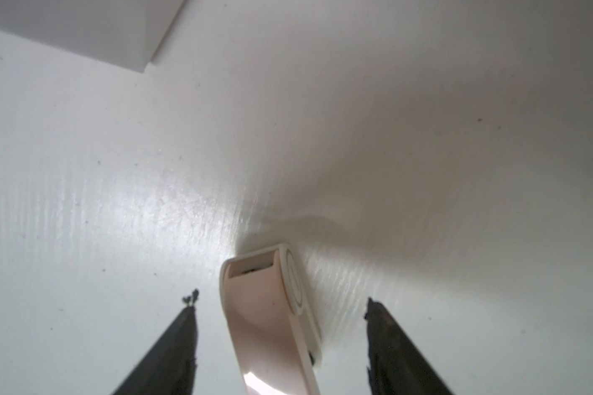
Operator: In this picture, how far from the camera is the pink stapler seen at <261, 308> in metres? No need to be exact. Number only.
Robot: 0.10
